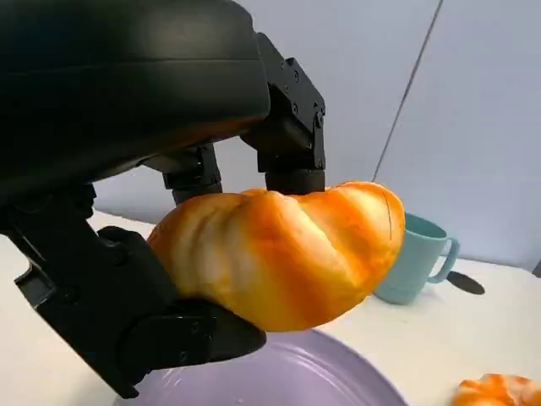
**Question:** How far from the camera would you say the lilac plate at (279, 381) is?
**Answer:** 25.1 centimeters

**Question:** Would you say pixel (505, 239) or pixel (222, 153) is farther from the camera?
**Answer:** pixel (505, 239)

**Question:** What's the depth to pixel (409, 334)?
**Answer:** 35.0 centimeters

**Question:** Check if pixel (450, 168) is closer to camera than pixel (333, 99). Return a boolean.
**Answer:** false

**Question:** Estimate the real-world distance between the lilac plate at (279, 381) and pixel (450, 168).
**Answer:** 40.6 centimeters

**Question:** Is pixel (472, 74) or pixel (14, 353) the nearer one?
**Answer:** pixel (14, 353)

